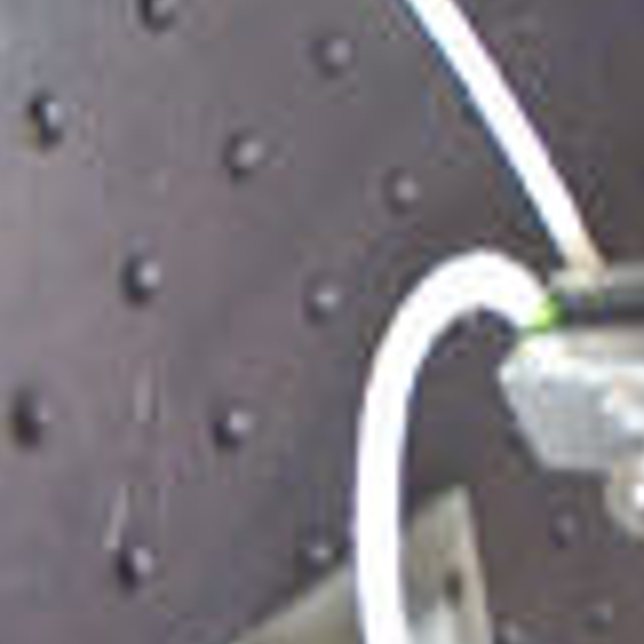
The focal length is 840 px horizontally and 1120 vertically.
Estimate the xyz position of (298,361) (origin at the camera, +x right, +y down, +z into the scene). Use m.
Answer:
(-0.004, 0.005, 0.146)

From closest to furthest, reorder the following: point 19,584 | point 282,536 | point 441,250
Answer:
point 19,584 < point 282,536 < point 441,250

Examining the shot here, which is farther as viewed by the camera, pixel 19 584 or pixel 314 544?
pixel 314 544

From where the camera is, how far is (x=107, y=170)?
12.8 cm

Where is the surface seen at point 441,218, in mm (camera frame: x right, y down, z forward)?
(24, -16, 165)

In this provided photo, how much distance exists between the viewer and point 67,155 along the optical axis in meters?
0.124

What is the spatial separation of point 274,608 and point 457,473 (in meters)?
0.046

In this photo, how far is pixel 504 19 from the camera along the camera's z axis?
0.178 meters

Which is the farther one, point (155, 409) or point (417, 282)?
point (417, 282)

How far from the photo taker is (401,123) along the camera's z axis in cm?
16.0

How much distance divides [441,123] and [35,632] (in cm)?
10.5

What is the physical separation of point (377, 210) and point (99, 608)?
7.4 centimetres

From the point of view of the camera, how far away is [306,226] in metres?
0.148

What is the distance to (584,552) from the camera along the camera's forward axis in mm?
190

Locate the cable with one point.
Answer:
(385,417)

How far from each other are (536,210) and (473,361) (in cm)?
3.2

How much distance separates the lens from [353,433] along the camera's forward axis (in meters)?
0.153

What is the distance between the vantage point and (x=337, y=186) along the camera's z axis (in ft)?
0.497
